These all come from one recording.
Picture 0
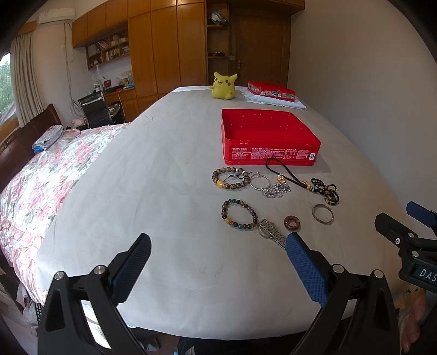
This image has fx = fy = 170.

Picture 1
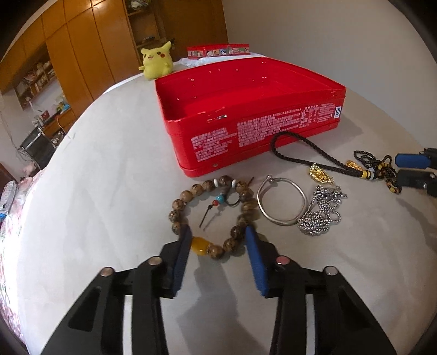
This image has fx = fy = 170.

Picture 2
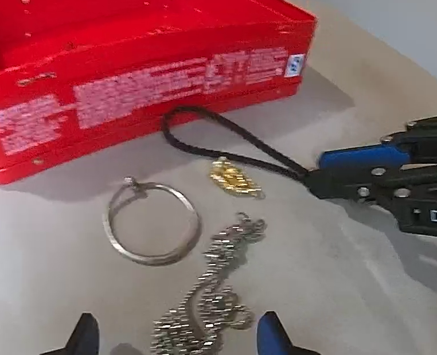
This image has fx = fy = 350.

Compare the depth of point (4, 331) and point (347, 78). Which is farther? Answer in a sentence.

My answer is point (347, 78).

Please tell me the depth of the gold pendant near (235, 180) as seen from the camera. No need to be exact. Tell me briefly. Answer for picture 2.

19 centimeters, roughly.

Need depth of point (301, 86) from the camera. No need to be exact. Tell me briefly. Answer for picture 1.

Roughly 24 centimeters.

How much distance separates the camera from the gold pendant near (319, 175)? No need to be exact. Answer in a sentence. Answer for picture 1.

I'd estimate 15 centimeters.

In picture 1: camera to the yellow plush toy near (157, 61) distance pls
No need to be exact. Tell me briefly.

48 centimeters, roughly.

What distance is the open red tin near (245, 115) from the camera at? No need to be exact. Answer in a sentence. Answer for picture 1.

The open red tin near (245, 115) sits about 14 centimeters away.

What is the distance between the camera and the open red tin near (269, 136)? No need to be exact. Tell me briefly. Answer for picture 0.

Estimated at 51 centimeters.

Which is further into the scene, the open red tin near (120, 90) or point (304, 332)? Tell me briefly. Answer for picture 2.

the open red tin near (120, 90)

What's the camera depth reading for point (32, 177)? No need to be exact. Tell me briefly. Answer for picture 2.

Estimated at 18 centimeters.

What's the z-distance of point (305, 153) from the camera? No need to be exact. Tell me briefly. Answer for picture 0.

Approximately 37 centimeters.

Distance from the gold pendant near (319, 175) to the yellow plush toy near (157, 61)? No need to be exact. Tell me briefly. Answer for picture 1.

67 centimeters or so.

